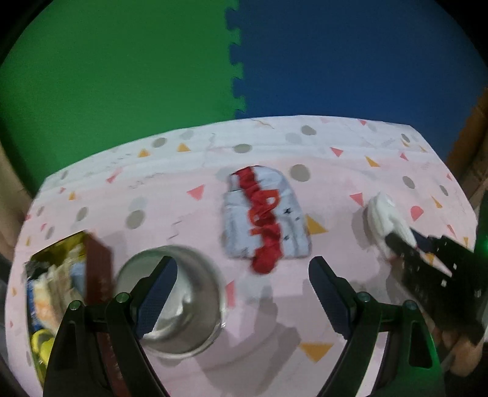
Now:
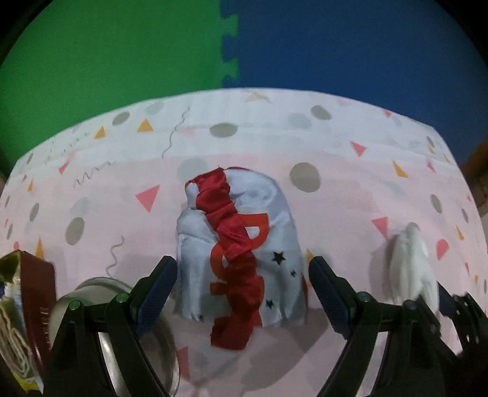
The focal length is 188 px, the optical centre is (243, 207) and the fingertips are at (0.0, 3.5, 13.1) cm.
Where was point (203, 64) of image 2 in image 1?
[220, 102]
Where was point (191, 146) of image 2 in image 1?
[222, 159]
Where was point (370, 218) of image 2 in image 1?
[349, 194]
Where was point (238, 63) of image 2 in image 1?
[245, 99]
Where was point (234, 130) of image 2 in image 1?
[250, 148]
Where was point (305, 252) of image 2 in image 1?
[304, 214]
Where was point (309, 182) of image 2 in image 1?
[303, 175]
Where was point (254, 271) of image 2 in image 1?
[274, 221]
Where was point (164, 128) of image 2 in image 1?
[199, 148]
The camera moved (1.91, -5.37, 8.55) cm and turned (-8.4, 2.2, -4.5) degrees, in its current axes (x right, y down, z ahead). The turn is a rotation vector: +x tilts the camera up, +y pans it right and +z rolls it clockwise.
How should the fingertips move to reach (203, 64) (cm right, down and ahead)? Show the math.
Same point in image 1: (220, 102)
Lens distortion: too large to triangulate
Depth: about 21.7 cm
Right of the camera: about -5.9 cm
Down from the camera: about -21.2 cm
From the fingertips = (right, down, depth) - fingertips = (-5.9, -21.2, 21.7) - (0.0, 3.5, 13.1) = (-5.9, -24.7, 8.6) cm
Between the fingers? no
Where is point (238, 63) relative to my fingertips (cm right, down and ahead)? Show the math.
Same point in image 1: (245, 99)
Lens distortion: too large to triangulate
Depth: about 22.2 cm
Right of the camera: about -0.7 cm
Down from the camera: about -21.6 cm
From the fingertips = (right, down, depth) - fingertips = (-0.7, -21.6, 22.2) - (0.0, 3.5, 13.1) = (-0.7, -25.1, 9.1) cm
Between the fingers? no
